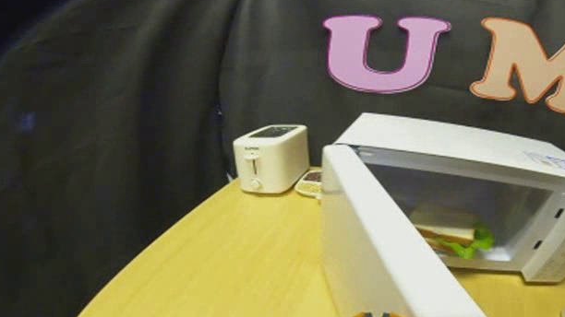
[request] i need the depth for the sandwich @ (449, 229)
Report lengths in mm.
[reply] 363 mm from the camera.
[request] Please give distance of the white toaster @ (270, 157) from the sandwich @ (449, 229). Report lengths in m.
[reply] roughly 0.395 m
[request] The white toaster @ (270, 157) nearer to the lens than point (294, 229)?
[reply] No
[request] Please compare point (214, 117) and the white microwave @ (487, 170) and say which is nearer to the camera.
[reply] the white microwave @ (487, 170)
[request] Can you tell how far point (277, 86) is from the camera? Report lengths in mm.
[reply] Point (277, 86) sits about 817 mm away.
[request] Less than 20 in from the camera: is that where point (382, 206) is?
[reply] Yes
